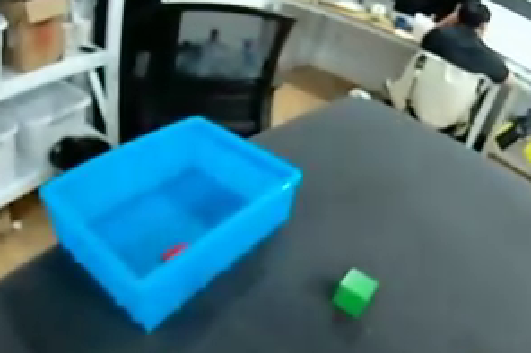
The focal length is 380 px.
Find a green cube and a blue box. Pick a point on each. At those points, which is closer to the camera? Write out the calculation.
Green cube: at (356, 294), depth ≈ 35.7 cm
Blue box: at (128, 280), depth ≈ 25.0 cm
Compare the depths: 25.0 < 35.7
Closer to the camera: blue box
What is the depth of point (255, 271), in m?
0.38
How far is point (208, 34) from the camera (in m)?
1.01
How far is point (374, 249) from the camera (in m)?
0.46
